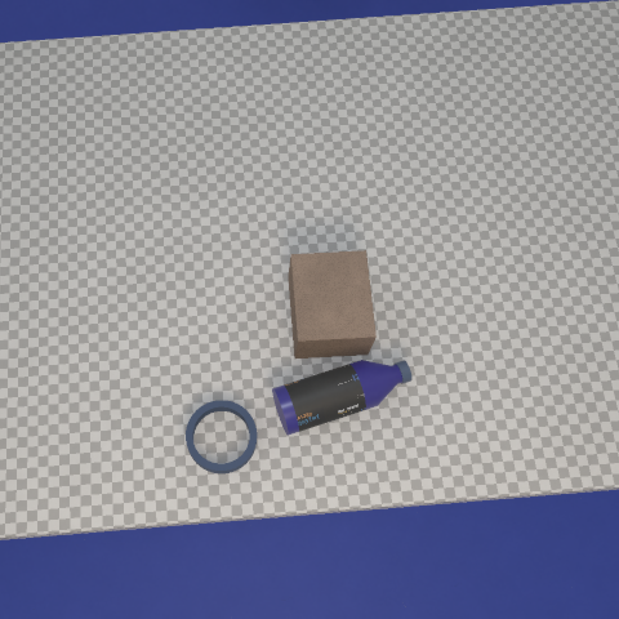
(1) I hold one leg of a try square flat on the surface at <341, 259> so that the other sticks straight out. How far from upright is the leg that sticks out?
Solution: 0°.
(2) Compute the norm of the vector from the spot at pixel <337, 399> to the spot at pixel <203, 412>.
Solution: 18.1 cm.
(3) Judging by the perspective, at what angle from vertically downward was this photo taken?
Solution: 21°.
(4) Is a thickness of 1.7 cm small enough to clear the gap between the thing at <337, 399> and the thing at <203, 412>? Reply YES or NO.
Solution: YES.
